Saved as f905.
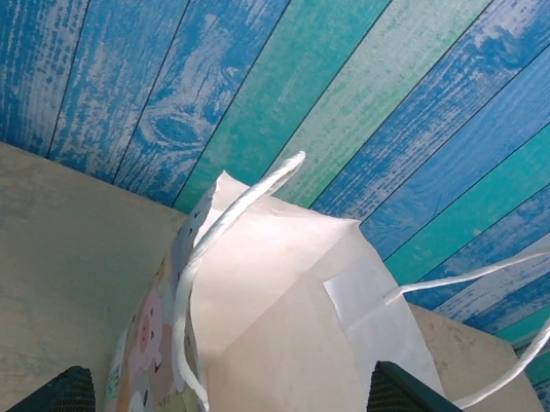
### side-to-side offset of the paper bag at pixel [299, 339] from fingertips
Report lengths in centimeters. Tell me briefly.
Roughly 5.7 cm to the right.

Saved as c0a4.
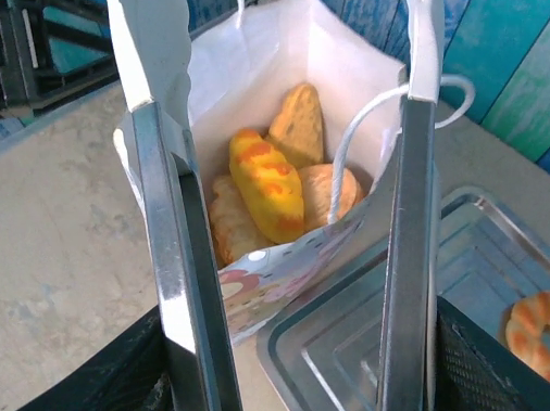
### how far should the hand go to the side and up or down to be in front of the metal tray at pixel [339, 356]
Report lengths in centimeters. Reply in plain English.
Needs 4.1 cm to the right and 30.1 cm down to point at the metal tray at pixel [339, 356].

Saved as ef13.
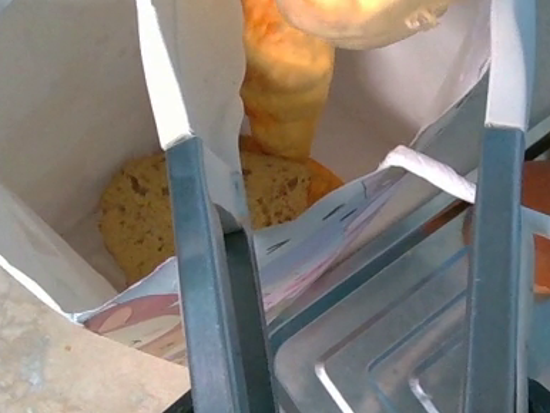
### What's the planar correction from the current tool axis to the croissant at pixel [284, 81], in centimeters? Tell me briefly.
Just 4.1 cm to the left and 0.3 cm up.

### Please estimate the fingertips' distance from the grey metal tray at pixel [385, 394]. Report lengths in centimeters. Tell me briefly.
Around 28.0 cm to the grey metal tray at pixel [385, 394].

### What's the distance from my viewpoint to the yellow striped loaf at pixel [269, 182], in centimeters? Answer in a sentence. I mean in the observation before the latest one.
It's roughly 35.4 cm from the lens.

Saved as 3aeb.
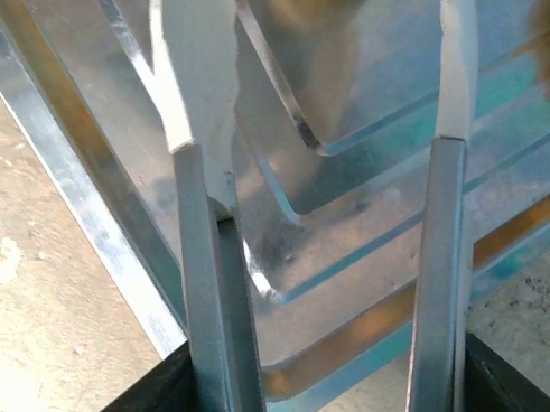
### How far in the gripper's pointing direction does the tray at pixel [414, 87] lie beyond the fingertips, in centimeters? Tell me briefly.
Around 12.6 cm forward.

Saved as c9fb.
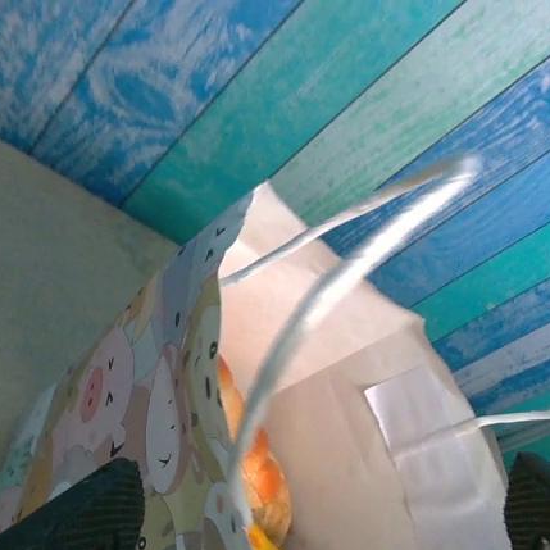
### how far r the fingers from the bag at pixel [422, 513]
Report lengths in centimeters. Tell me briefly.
About 16.8 cm from the bag at pixel [422, 513].

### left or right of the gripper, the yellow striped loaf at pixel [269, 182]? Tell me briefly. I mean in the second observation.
The yellow striped loaf at pixel [269, 182]? left.

